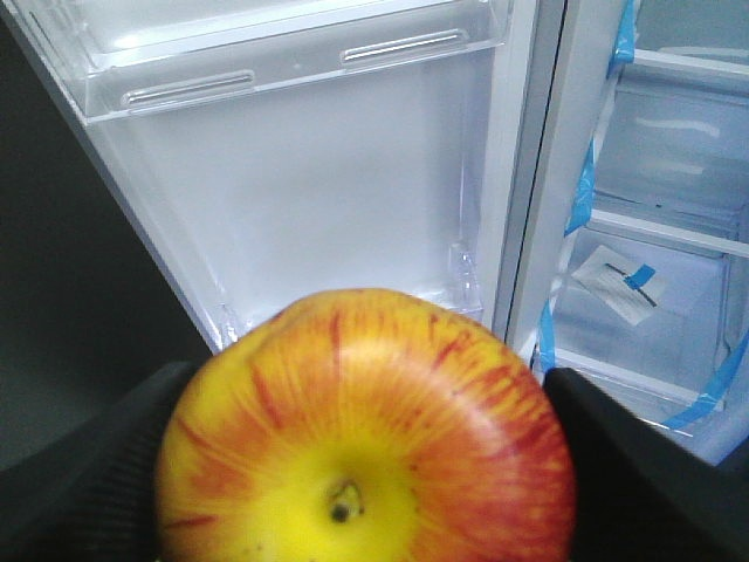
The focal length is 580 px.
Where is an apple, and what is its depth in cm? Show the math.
Location: (368, 427)
Opposite edges: (167, 425), (558, 425)
Size in pixels = 558 − 167 = 391 px
True size ≈ 6.2 cm
Distance from the camera = focal length × true size ÷ size in pixels = 580 × 6.2 ÷ 391 = 9.2 cm
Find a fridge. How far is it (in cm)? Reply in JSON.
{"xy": [523, 164], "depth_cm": 56.3}
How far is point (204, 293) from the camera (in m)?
0.574
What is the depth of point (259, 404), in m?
0.086
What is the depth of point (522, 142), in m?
0.536
